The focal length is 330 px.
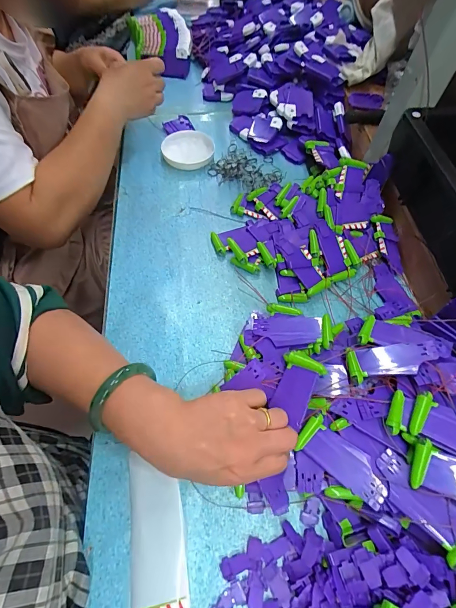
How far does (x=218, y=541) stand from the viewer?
12.28 inches

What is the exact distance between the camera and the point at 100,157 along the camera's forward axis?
0.471m

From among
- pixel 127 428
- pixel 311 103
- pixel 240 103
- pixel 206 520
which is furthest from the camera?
pixel 240 103

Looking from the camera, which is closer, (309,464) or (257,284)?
(309,464)

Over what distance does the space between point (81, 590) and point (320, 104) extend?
2.394 feet

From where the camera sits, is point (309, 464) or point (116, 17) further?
point (116, 17)

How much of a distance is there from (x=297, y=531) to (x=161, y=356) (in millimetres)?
232

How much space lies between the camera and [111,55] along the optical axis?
561mm

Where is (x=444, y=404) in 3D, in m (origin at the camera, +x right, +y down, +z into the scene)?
(0.205, 0.095, 0.311)

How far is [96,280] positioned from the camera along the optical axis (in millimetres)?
667

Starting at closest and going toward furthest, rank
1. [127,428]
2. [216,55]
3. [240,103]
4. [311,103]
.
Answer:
[127,428]
[311,103]
[240,103]
[216,55]

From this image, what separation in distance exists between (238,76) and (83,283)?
1.694 ft

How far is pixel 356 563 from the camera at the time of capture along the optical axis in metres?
0.284

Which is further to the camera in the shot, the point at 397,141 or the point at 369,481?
the point at 397,141

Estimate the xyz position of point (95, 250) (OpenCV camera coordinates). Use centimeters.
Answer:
(-26.2, -10.7, 64.9)

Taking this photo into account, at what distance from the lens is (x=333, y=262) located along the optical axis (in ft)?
1.505

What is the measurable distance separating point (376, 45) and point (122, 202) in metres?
0.514

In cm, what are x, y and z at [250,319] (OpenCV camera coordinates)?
(3.0, 2.1, 42.4)

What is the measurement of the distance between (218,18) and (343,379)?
2.947ft

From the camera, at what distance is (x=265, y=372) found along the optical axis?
35.8cm

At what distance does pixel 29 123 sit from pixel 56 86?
13.2 centimetres

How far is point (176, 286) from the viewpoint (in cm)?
45.1

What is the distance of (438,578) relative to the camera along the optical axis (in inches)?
10.56
